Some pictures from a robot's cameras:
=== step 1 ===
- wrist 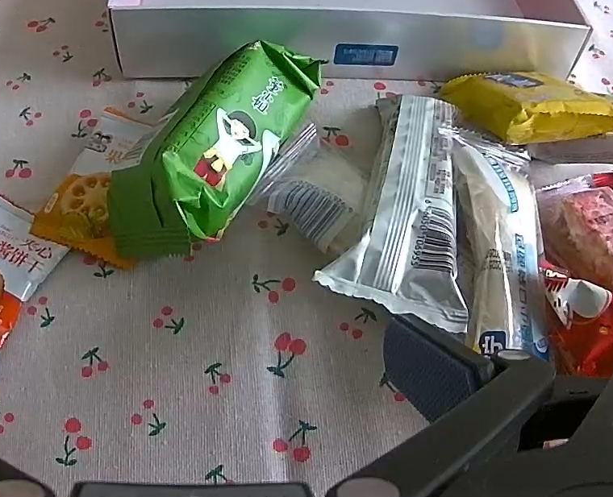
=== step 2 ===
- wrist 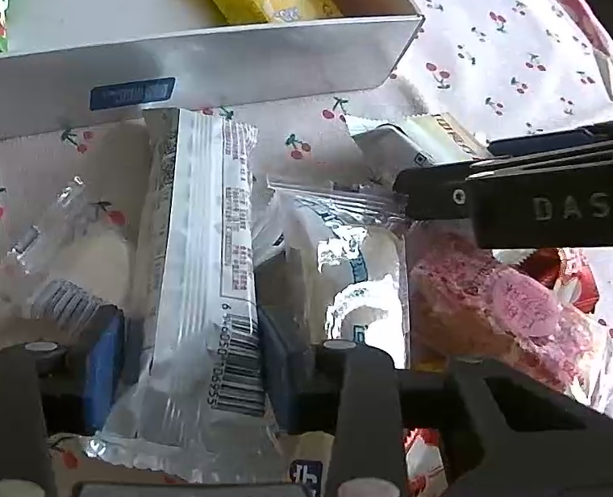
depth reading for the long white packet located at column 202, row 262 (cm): 14
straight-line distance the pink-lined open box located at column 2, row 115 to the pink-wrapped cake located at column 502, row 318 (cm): 19
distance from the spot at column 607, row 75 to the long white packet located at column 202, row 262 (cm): 33
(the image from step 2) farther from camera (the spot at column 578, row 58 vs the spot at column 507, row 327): spot at column 578, row 58
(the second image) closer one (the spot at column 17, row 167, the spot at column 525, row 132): spot at column 17, row 167
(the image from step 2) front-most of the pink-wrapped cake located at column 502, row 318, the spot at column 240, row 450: spot at column 240, row 450
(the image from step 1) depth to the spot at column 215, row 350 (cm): 23
